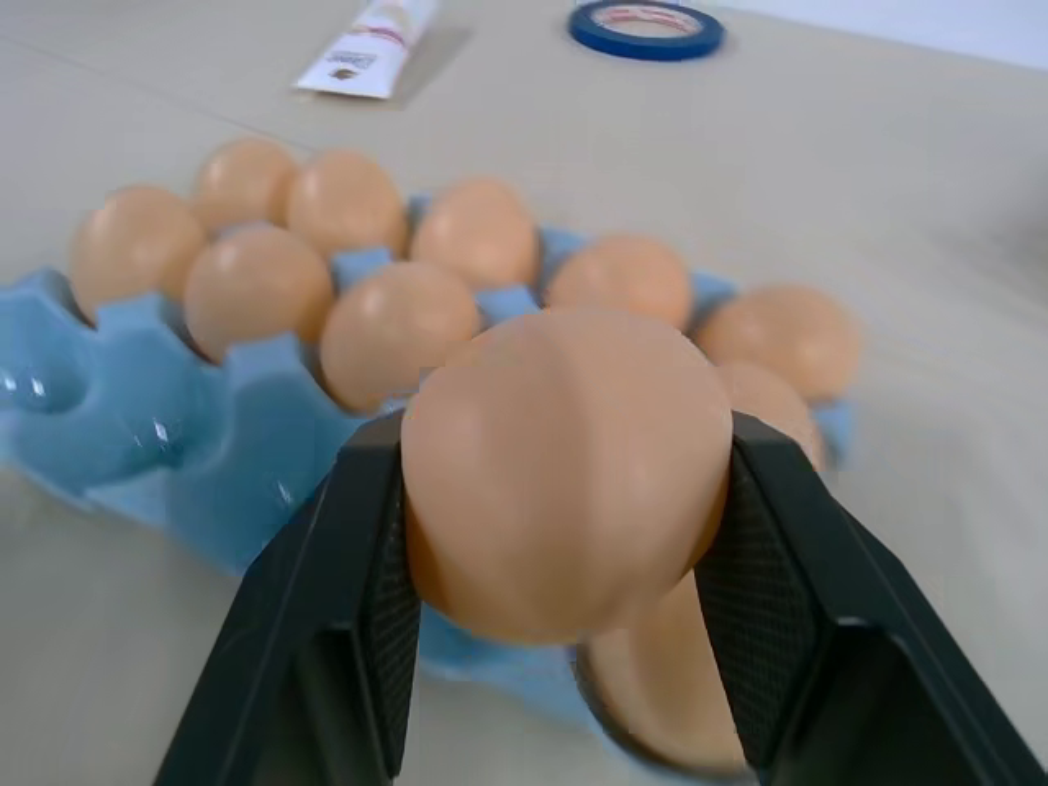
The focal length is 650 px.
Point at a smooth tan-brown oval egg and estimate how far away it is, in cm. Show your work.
Pixel: (565, 442)
Edge pixels: (406, 486), (728, 465)
Size in pixels = √((728 - 406)² + (486 - 465)²) = 323 px
Physical size ≈ 3.8 cm
Distance = focal length × physical size / size in pixels = 650 × 3.8 / 323 = 7.6 cm
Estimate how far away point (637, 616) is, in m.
0.075
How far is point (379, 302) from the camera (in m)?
0.167
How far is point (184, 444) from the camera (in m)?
0.171
